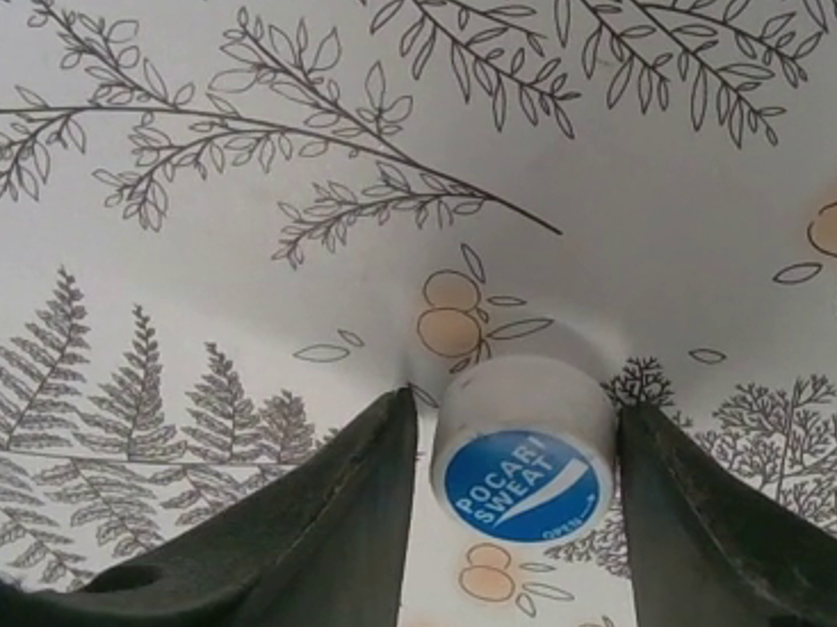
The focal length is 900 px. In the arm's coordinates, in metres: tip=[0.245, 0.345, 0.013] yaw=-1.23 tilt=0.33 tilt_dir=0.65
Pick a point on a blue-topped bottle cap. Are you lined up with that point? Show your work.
Blue-topped bottle cap: at (521, 466)
Where the gripper would land: (513, 412)
Error right in the image ~ 0.003 m
Error up in the image ~ 0.001 m
Image right, in the arm's axes = (cos(yaw), sin(yaw)) = (cos(-1.23), sin(-1.23)) = (0.334, -0.942)
Image up, in the arm's axes = (-sin(yaw), cos(yaw)) = (0.942, 0.334)
Move = error right * image right + error up * image up = 0.003 * (0.334, -0.942) + 0.001 * (0.942, 0.334) = (0.002, -0.002) m
New position = tip + move = (0.245, 0.345) + (0.002, -0.002) = (0.247, 0.343) m
Distance to move = sqrt(0.002**2 + (-0.002)**2) = 0.003 m
Lined up (within 0.02 m)? 0.003 < 0.02, so yes
